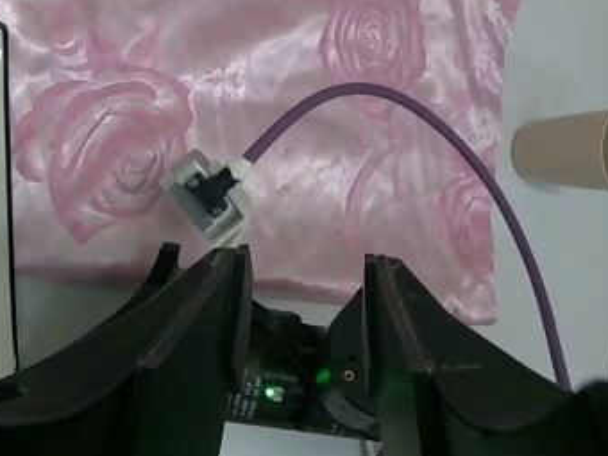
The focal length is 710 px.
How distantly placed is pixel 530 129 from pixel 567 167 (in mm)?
61

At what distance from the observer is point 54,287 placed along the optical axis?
418mm

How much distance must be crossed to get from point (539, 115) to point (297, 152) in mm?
339

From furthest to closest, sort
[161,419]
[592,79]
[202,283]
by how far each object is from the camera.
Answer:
[592,79] → [202,283] → [161,419]

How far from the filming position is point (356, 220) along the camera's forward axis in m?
0.56

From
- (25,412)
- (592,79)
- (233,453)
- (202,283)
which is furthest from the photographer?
(592,79)

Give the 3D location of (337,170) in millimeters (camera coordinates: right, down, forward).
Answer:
(26, -45, 543)

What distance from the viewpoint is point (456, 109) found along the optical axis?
633 mm

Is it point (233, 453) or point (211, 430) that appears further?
point (233, 453)

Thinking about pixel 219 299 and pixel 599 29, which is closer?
pixel 219 299

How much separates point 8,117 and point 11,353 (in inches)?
5.22

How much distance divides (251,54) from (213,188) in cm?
16.6

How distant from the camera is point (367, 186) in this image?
22.22 inches

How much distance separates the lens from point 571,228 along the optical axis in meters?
0.79

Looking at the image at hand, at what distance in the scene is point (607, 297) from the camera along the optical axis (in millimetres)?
857

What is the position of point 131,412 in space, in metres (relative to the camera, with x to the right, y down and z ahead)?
(-0.018, 0.020, 0.077)

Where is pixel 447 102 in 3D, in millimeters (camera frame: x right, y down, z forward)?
(130, -113, 626)

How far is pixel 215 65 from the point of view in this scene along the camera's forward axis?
18.44 inches

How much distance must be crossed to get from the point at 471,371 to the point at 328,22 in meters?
0.48

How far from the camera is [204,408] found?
0.388ft

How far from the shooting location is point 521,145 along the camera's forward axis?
0.70 metres

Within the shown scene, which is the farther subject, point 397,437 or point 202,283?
point 202,283

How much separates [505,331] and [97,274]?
0.45 metres
